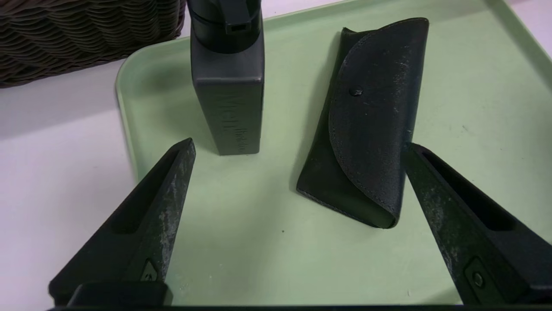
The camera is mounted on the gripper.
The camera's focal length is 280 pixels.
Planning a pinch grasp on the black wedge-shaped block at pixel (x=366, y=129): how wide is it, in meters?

about 0.066 meters

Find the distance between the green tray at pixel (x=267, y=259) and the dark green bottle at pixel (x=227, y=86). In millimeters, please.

about 127 millimeters

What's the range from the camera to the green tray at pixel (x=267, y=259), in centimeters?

about 19.7 centimeters

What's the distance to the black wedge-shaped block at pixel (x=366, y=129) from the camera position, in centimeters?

about 19.4 centimeters

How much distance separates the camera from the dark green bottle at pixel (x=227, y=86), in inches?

about 5.0 inches

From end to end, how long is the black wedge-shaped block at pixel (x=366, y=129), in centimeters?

about 15.2 centimeters

